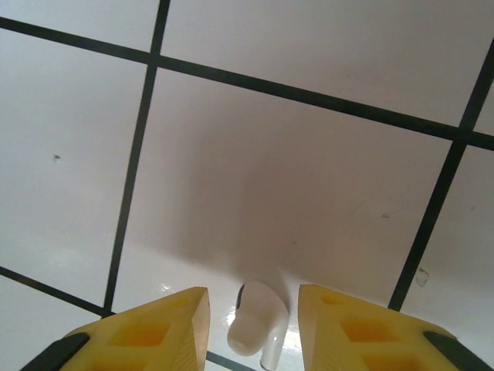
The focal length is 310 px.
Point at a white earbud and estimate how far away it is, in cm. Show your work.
Pixel: (255, 318)
Edges: (250, 355), (269, 287)
Apparent span = sqrt((269 - 250)^2 + (355 - 287)^2) = 71 px
True span: about 2.2 cm
Distance from the camera = focal length * true span / apparent span = 310 * 2.2 / 71 = 9.6 cm
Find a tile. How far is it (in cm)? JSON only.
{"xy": [270, 154], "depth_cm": 10.0}
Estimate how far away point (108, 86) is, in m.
0.108
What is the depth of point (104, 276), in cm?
12.0
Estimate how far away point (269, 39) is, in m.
0.094
